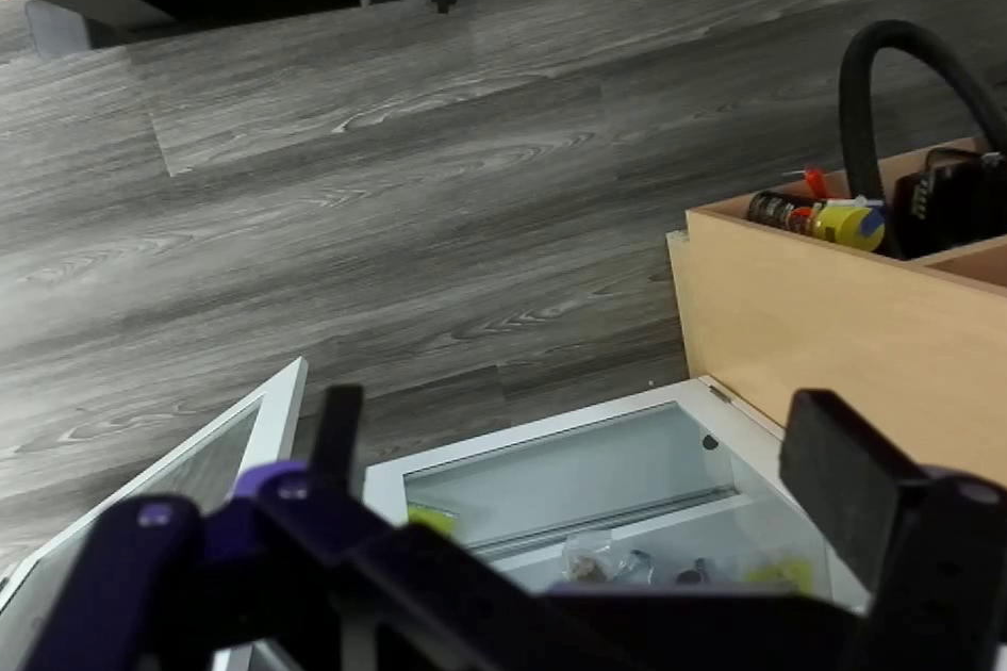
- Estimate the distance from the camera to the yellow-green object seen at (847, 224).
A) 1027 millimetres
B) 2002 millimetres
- A)
